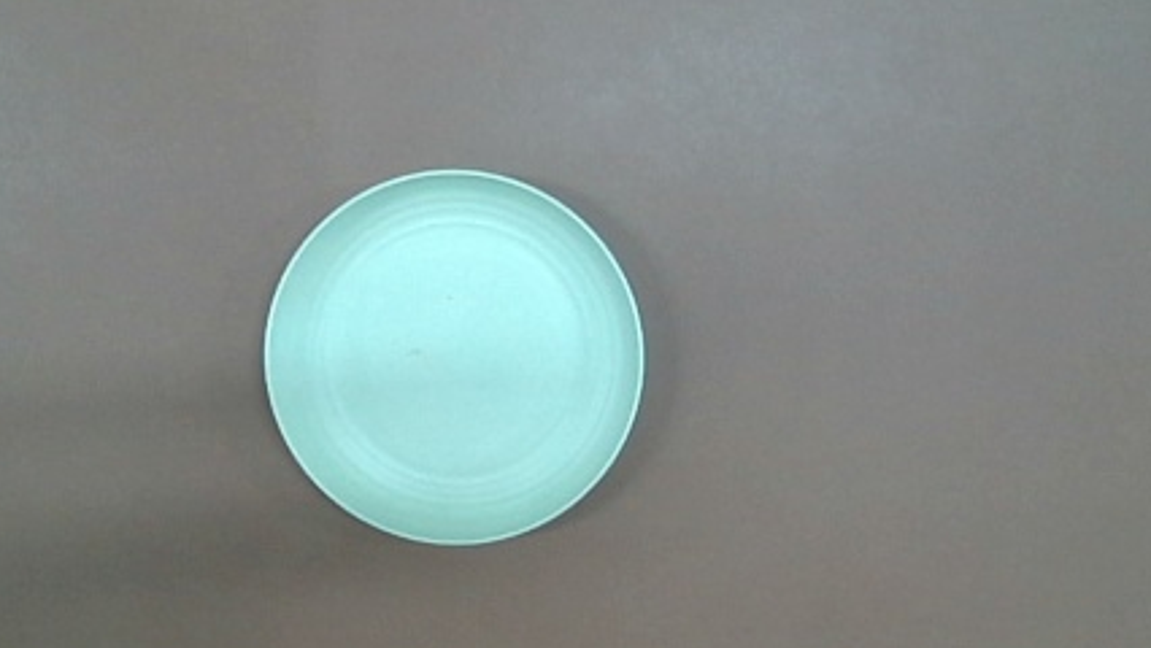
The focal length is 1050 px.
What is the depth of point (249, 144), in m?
0.625
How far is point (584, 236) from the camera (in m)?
0.617
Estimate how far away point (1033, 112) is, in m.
0.625
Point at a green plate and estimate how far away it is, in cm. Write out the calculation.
Pixel: (457, 352)
Endpoints: (266, 357), (641, 357)
Apparent size = 641 - 266 = 375 px
Physical size ≈ 22.4 cm
Distance from the camera = focal length × physical size / apparent size = 1050 × 22.4 / 375 = 62.7 cm
